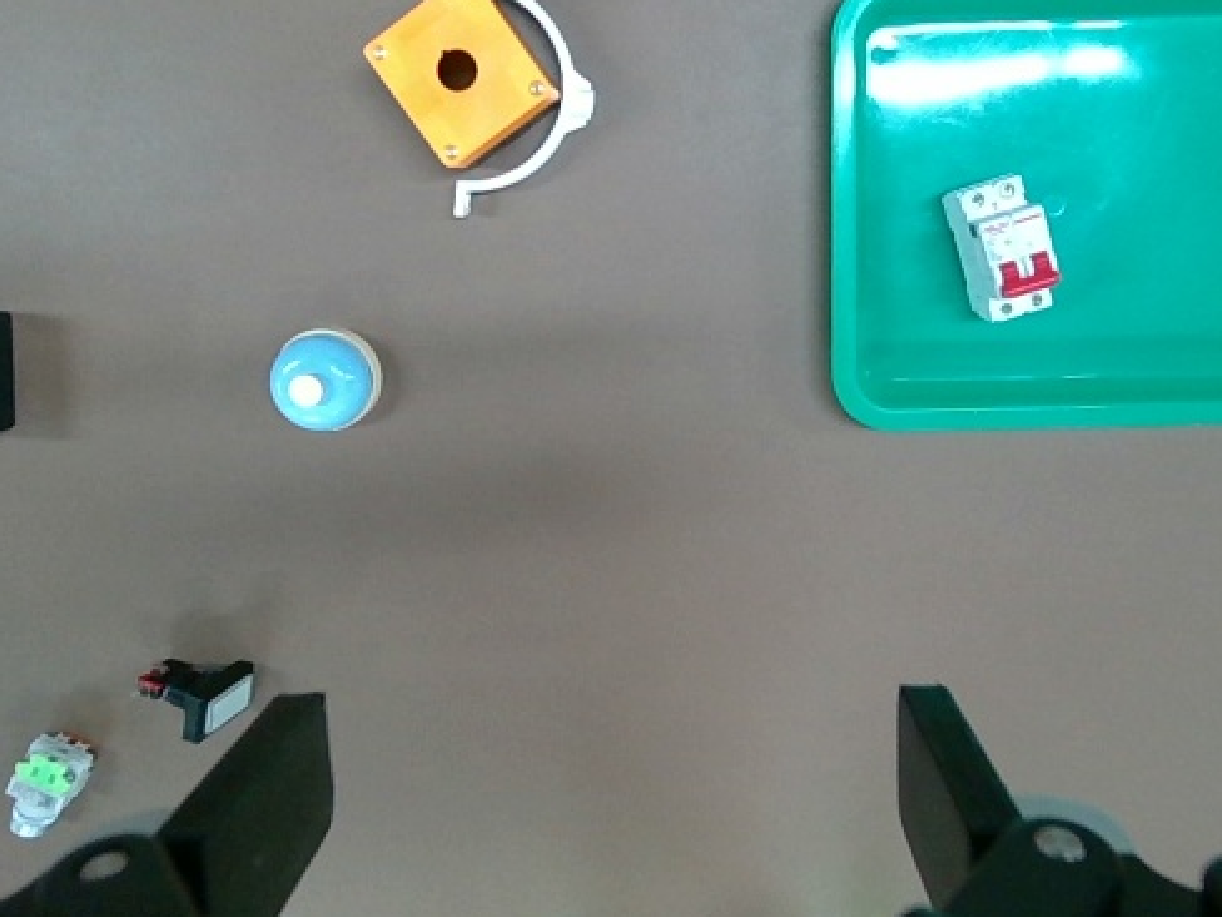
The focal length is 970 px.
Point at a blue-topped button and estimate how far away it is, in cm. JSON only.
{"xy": [329, 369], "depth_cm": 57.3}
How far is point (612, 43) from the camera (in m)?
0.57
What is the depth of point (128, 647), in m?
0.64
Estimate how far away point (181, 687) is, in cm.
61.1
